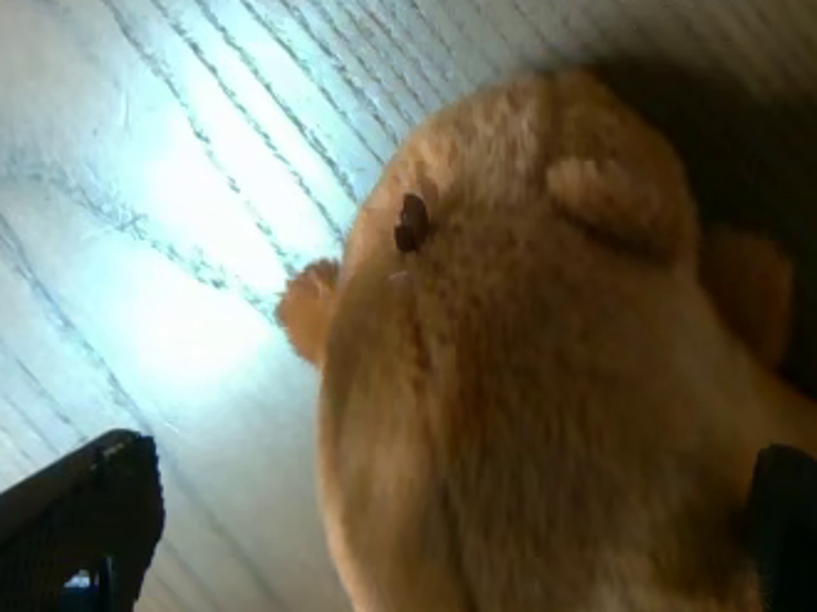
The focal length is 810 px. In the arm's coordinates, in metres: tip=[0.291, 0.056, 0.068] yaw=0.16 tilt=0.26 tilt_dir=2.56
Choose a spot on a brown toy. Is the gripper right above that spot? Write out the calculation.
Brown toy: pixel (550, 405)
Spot straight below the gripper: (455, 476)
Error right in the picture ≈ 0.011 m
Error up in the picture ≈ 0.007 m
Picture right, in the arm's axes = (cos(yaw), sin(yaw)) = (cos(0.16), sin(0.16)) = (0.987, 0.159)
Picture up, in the arm's axes = (-sin(yaw), cos(yaw)) = (-0.159, 0.987)
Move = error right × picture right + error up × picture up = 0.011 × (0.987, 0.159) + 0.007 × (-0.159, 0.987) = (0.010, 0.009) m
New position = tip + move = (0.291, 0.056) + (0.010, 0.009) = (0.301, 0.065) m
Distance to move = √(0.010² + 0.009²) = 0.013 m
Lined up (within 0.02 m)? 0.013 < 0.02, so yes
